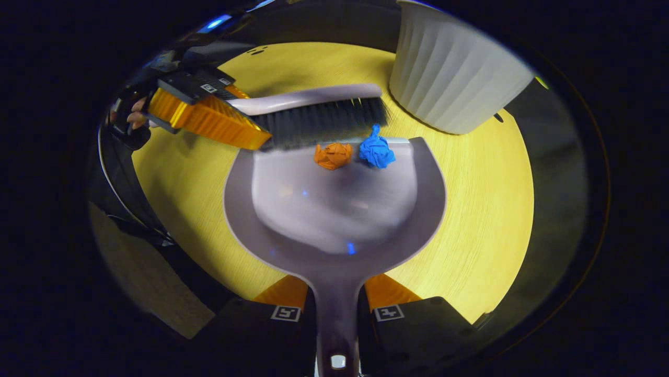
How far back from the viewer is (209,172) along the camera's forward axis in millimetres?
197

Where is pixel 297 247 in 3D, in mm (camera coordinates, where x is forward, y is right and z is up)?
(151, -37, -60)

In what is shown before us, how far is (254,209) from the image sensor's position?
0.17 metres

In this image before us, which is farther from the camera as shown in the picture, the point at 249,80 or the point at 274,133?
the point at 249,80

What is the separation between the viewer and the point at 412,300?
0.242 feet

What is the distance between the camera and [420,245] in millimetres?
117

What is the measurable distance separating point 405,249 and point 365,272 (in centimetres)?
4.0

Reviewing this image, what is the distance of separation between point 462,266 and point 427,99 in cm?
25.6

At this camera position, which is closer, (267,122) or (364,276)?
(364,276)

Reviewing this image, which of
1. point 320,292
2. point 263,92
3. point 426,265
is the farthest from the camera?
point 263,92

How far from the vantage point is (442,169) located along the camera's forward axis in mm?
193

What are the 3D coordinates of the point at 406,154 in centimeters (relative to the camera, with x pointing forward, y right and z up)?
(18.1, 8.4, 5.2)

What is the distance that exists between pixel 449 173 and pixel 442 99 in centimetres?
11.4

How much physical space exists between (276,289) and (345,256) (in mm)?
75

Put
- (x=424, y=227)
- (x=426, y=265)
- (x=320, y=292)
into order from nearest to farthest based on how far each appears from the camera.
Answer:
(x=320, y=292), (x=424, y=227), (x=426, y=265)

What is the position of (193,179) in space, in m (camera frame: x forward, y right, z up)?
(0.196, -0.227, 0.024)

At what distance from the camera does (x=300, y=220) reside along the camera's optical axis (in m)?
0.17

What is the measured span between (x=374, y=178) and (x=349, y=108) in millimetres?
88

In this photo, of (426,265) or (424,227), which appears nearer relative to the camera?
(424,227)

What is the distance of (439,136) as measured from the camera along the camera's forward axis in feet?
0.68

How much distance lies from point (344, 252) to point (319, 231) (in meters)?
0.03

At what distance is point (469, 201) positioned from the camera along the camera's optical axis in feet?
0.58

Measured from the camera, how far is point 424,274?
15.5cm
